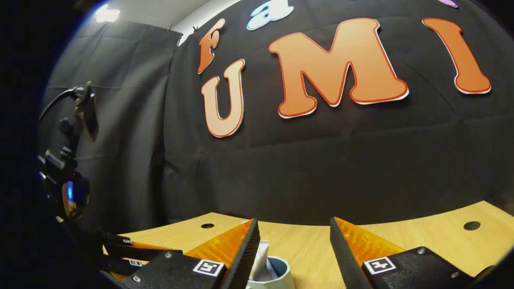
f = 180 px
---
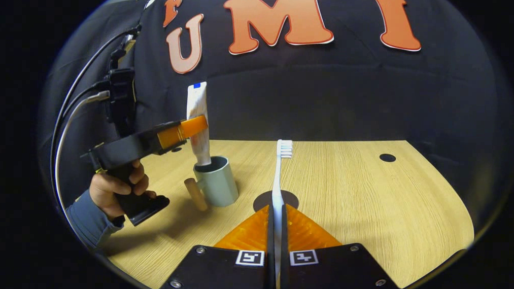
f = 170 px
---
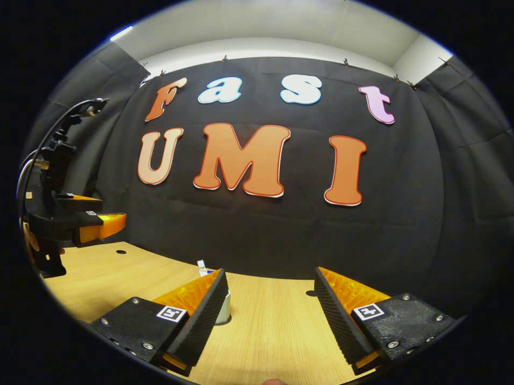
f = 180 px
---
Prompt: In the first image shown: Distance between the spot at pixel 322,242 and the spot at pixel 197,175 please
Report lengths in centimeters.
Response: 68.4

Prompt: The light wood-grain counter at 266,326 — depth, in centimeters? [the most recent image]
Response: 29.9

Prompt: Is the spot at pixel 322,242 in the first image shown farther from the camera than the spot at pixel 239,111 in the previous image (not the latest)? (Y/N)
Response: N

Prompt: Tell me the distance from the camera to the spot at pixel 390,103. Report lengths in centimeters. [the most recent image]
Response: 55.4

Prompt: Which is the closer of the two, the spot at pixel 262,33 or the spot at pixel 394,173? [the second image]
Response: spot at pixel 394,173

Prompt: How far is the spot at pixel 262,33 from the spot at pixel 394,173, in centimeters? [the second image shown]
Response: 63.4

